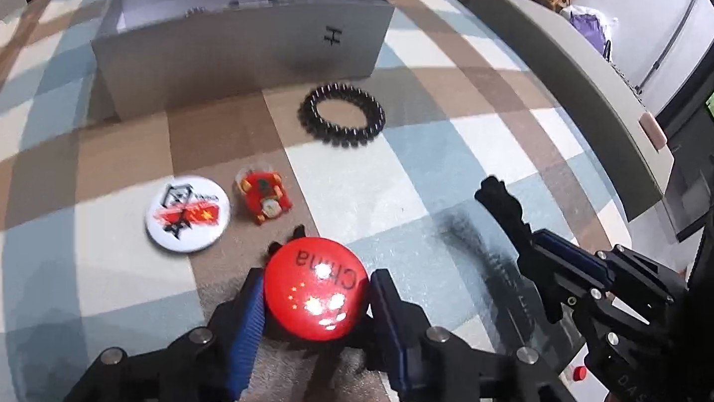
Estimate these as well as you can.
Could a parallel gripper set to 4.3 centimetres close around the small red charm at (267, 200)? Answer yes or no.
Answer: yes
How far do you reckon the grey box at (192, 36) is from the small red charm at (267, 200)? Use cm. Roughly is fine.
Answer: about 10 centimetres
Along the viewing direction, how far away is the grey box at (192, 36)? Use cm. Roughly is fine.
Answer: about 14 centimetres
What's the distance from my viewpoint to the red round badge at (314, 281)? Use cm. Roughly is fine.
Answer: about 12 centimetres
